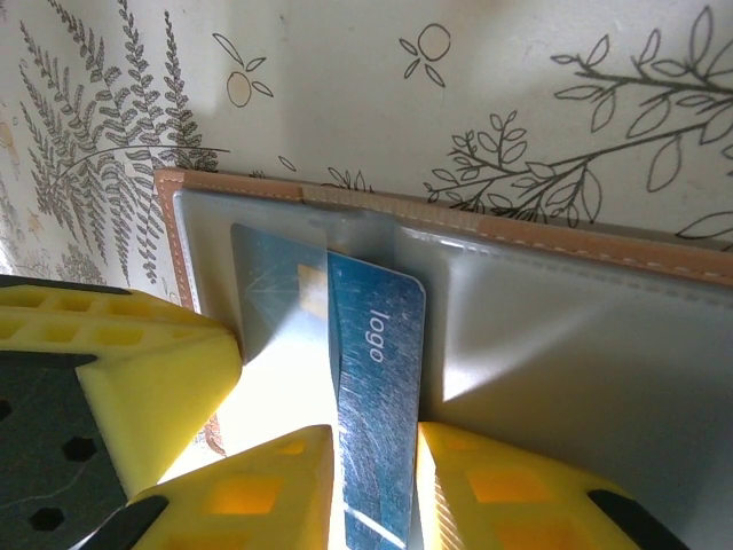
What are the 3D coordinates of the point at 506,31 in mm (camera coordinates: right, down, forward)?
(20, -36, 66)

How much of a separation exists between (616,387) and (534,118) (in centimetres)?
4.4

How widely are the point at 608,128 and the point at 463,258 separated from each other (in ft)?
0.095

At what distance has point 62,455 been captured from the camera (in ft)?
0.296

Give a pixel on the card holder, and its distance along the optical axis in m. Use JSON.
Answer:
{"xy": [574, 355], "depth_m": 0.071}

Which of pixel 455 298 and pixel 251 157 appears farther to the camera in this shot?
pixel 251 157

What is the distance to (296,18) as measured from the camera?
0.288 ft

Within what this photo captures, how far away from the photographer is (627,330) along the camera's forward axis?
0.066 metres

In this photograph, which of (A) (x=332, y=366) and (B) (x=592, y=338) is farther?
(A) (x=332, y=366)

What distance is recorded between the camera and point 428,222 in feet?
0.264

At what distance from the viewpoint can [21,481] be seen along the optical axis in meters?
0.089

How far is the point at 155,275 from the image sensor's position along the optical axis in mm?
165

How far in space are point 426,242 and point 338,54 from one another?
4.0 cm

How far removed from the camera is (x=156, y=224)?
0.493ft

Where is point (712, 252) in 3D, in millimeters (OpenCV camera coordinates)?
(46, -3, 59)

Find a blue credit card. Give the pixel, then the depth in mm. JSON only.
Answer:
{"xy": [372, 345], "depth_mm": 90}

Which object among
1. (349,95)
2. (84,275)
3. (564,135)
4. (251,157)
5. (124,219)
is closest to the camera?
(564,135)

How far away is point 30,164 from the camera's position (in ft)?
0.677

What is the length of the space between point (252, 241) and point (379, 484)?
2.52 inches
